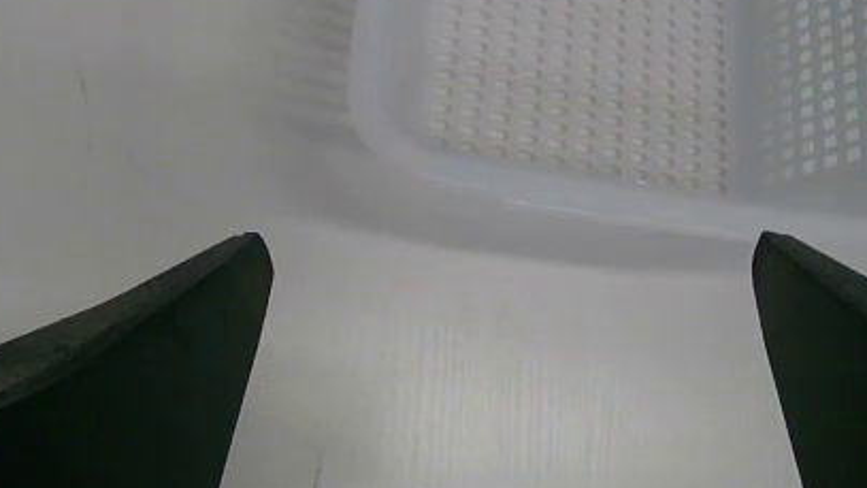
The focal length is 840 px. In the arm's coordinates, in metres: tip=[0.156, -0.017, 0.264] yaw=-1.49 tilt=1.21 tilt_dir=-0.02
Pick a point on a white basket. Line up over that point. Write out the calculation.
White basket: at (633, 1)
Where the gripper would land: (371, 352)
Offset right in the picture ≈ 0.139 m
Offset up in the picture ≈ 0.199 m
Picture right, in the arm's axes = (cos(yaw), sin(yaw)) = (cos(-1.49), sin(-1.49)) = (0.081, -0.997)
Picture up, in the arm's axes = (-sin(yaw), cos(yaw)) = (0.997, 0.081)
Move = offset right × picture right + offset up × picture up = 0.139 × (0.081, -0.997) + 0.199 × (0.997, 0.081) = (0.210, -0.122) m
New position = tip + move = (0.156, -0.017) + (0.210, -0.122) = (0.366, -0.139) m
Length of the move = √(0.210² + (-0.122)²) = 0.243 m
Lined up before the move (within 0.02 m)? 0.243 ≥ 0.02, so no
